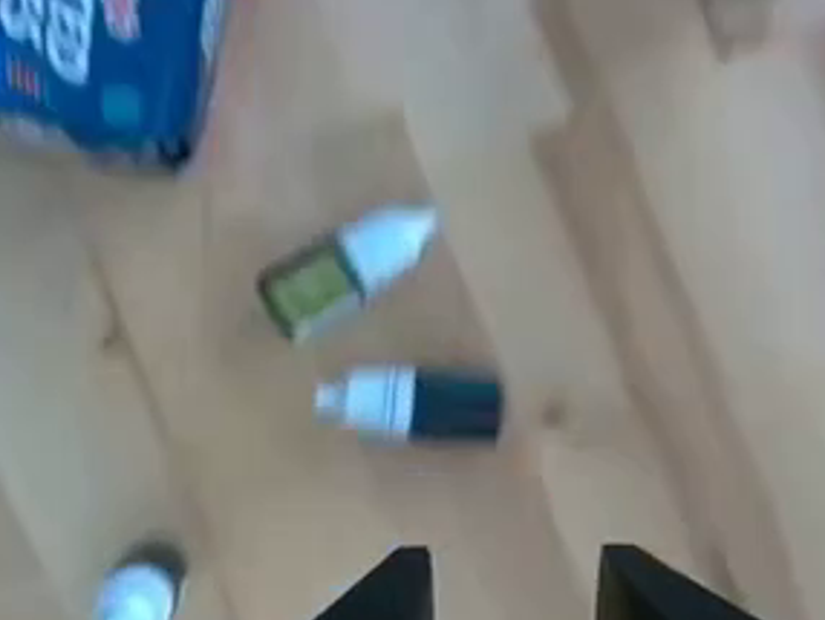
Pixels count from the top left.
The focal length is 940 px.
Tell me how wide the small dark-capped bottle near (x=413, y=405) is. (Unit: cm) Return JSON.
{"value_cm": 1.8}
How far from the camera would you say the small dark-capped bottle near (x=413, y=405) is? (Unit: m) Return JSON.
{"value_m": 0.240}
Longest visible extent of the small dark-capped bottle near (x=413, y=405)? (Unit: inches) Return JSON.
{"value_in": 1.9}
